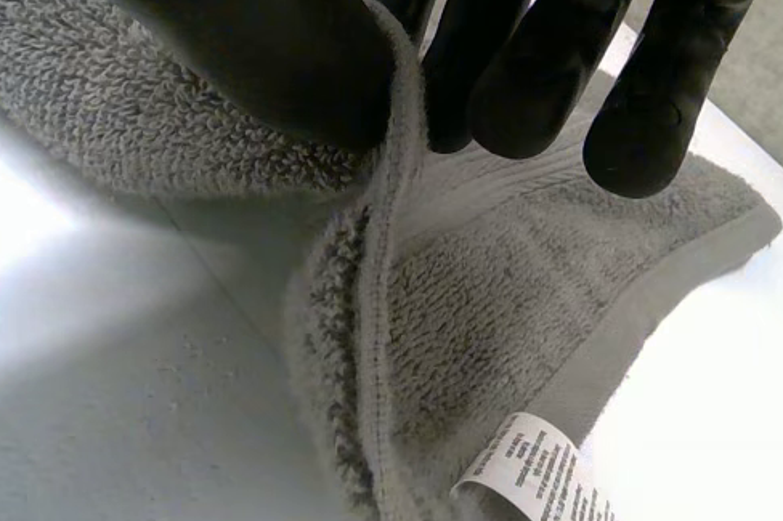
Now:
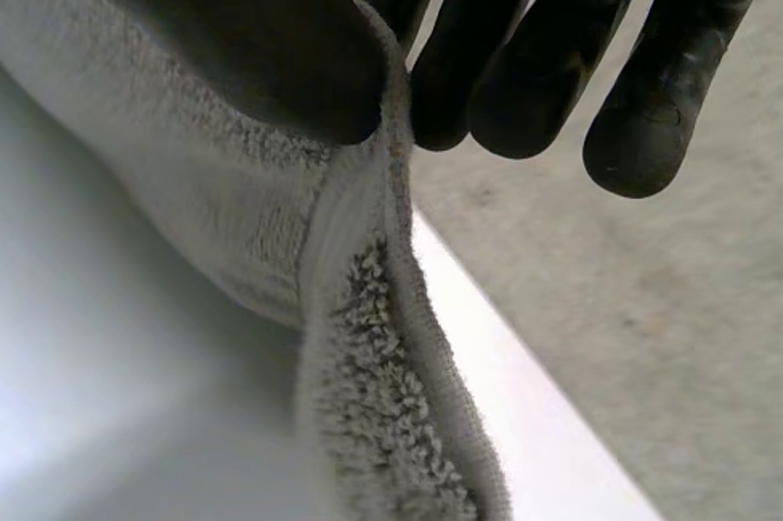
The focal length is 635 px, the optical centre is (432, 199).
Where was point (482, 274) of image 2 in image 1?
[735, 104]
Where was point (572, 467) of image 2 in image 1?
out of view
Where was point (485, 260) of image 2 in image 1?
[739, 85]
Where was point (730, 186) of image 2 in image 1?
out of view
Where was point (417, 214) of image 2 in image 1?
hidden
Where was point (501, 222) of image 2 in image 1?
[759, 32]
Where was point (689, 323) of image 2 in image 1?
out of view
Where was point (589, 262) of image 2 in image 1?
out of view
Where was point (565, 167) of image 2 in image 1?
out of view
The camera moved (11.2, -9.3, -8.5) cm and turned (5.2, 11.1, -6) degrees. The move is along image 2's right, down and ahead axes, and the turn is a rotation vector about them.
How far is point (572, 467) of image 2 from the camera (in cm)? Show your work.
Same point in image 1: out of view, so can't triangulate
Depth by eye ≈ 60.1 cm
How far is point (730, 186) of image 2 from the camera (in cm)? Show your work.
Same point in image 1: out of view, so can't triangulate
Depth by eye ≈ 59.9 cm
